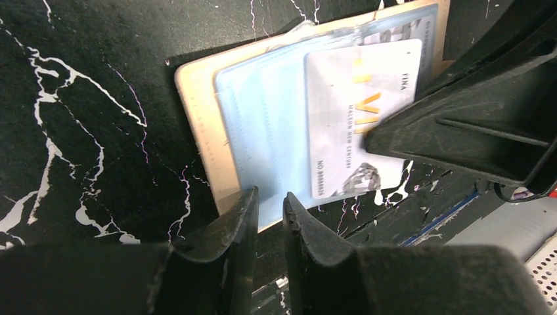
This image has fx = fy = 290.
The side-to-side move that centers the gripper on the beige card holder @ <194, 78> is 2.9 centimetres left.
The distance separating the silvery-grey credit card @ <360, 77> from the fingertips is 7.6 centimetres.
The axial distance from the jaws to the beige card holder is 1.4 centimetres.
